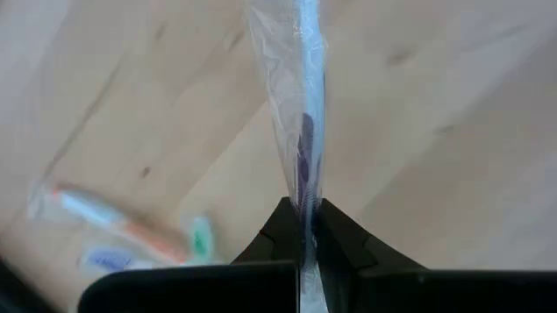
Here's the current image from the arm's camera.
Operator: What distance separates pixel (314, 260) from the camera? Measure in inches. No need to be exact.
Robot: about 4 inches
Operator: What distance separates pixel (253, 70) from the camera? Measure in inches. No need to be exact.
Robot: about 7 inches
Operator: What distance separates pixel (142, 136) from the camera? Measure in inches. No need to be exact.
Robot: about 8 inches
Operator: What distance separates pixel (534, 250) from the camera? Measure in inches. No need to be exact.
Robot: about 7 inches
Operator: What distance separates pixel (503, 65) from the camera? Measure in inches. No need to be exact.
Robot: about 6 inches
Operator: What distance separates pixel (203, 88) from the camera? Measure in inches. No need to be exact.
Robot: about 7 inches
